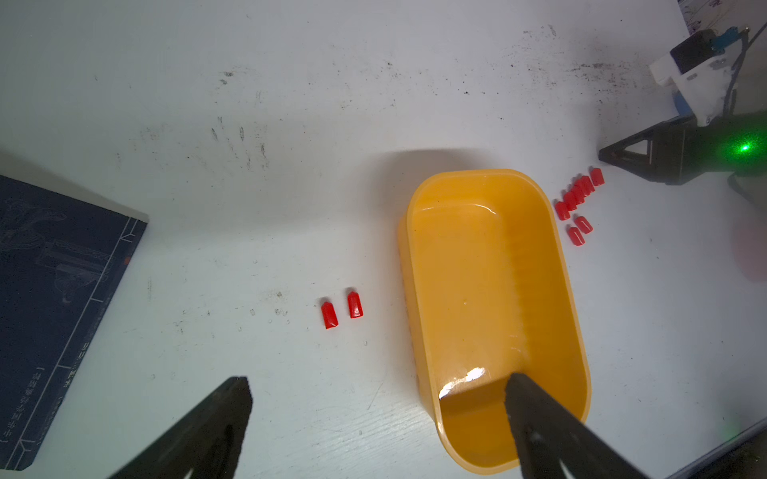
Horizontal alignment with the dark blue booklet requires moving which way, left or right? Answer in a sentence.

To bring the tool in line with the dark blue booklet, nudge it left.

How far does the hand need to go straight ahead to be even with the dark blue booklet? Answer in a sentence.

Along where the gripper points, the separation between its tips and the dark blue booklet is 12.9 centimetres.

